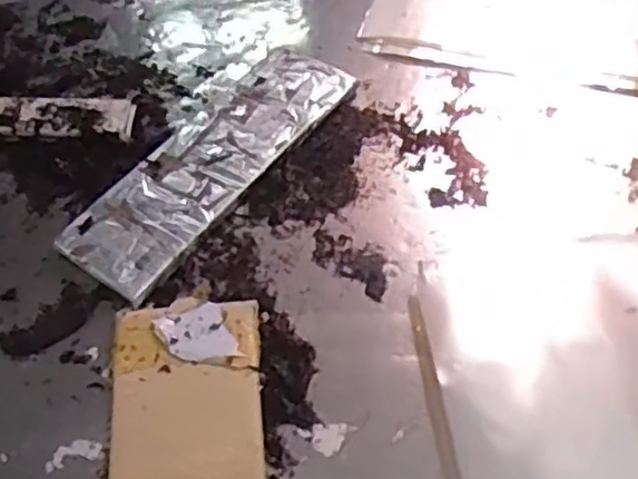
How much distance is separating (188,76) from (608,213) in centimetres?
59.8

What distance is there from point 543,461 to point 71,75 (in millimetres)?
823

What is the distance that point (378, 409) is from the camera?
0.747 meters

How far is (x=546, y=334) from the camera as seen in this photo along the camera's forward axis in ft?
2.663

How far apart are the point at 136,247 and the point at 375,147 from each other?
342 millimetres

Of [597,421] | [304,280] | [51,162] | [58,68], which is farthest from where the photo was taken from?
[58,68]

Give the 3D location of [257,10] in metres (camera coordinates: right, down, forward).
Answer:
(-0.098, -0.365, 1.151)

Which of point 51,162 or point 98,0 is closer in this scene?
point 51,162

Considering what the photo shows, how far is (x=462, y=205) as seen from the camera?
91.3 cm

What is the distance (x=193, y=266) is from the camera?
2.776ft

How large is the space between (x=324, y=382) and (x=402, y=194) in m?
0.276

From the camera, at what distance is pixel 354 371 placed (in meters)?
0.773

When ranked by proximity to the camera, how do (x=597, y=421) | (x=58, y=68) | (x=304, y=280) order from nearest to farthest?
(x=597, y=421), (x=304, y=280), (x=58, y=68)

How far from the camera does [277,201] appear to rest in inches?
35.68

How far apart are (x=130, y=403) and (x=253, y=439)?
13.2 cm

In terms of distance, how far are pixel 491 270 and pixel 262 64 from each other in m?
0.449

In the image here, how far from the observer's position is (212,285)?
82.6 centimetres

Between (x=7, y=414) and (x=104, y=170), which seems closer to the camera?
(x=7, y=414)

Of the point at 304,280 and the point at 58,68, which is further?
the point at 58,68

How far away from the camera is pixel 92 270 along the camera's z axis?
0.819 m

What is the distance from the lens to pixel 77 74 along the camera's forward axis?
106.5cm

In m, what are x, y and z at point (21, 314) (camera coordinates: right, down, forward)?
(-0.345, 0.088, 0.808)

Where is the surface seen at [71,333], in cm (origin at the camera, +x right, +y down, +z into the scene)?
(-28.2, 10.8, 80.0)
